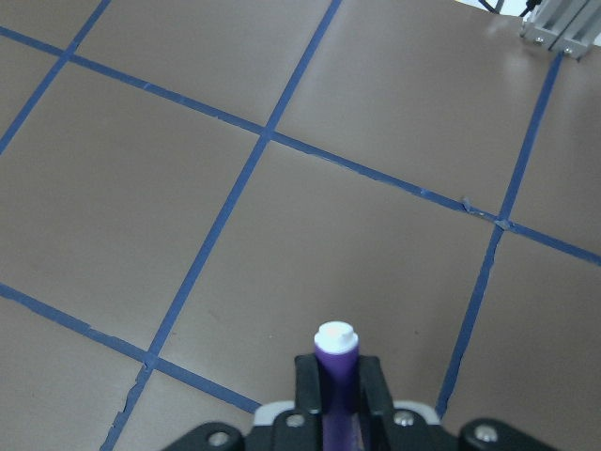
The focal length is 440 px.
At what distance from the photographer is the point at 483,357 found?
37.7 cm

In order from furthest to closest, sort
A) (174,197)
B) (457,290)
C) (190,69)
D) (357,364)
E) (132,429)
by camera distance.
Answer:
(190,69)
(174,197)
(457,290)
(132,429)
(357,364)

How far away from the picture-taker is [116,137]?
44.2 centimetres

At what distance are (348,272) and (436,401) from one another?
131 mm

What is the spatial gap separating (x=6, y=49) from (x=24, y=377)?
0.35m

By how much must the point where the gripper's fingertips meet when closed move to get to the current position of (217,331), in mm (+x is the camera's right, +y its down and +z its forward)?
(-88, 34, 225)

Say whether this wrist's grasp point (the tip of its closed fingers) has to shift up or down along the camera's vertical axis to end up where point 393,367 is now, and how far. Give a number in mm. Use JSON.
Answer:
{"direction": "down", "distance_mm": 63}

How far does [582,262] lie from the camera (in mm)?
402

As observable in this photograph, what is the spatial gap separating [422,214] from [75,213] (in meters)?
0.33

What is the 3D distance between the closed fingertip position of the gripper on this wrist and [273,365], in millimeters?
227

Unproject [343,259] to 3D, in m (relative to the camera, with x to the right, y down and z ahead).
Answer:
(0.037, 0.030, 0.404)

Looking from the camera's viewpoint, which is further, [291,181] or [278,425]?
[291,181]

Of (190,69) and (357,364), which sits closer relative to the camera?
(357,364)

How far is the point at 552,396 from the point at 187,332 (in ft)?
1.04

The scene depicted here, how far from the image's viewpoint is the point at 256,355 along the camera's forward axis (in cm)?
37.8

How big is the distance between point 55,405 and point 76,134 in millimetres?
257

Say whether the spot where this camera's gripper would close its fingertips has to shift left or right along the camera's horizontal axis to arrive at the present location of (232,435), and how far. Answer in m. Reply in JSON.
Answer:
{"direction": "left", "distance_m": 0.029}

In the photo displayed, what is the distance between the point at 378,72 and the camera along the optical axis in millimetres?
465

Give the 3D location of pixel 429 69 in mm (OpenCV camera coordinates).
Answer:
(135, -168, 466)

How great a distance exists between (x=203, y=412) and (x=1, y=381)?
17.7 cm

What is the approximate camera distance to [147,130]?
0.45 m

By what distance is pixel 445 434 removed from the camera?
106 millimetres

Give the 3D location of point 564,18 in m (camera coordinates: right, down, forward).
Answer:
(0.261, -0.208, 0.431)

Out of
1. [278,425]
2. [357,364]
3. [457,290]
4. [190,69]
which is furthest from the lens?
[190,69]

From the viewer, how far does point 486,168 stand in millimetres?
431

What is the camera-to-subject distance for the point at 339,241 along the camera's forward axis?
1.342 feet

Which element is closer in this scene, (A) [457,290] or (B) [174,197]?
(A) [457,290]
